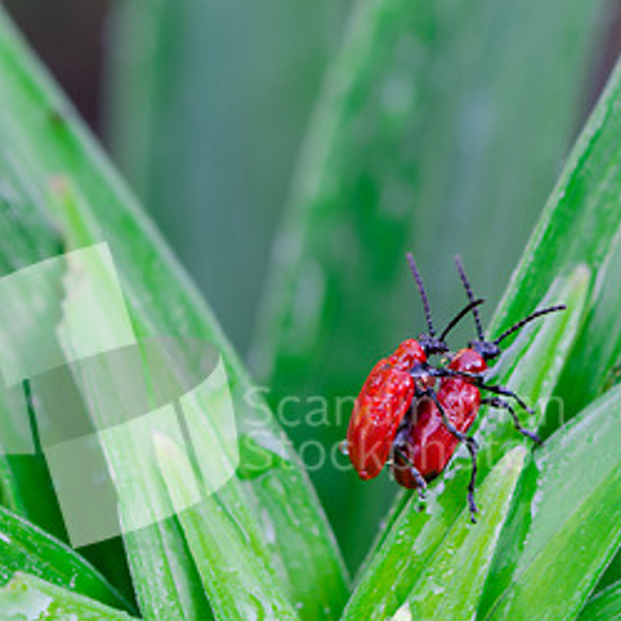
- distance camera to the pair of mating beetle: 8.6 cm.
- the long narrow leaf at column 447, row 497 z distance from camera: 6.9 cm.
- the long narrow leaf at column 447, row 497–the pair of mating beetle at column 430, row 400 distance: 1.7 cm.
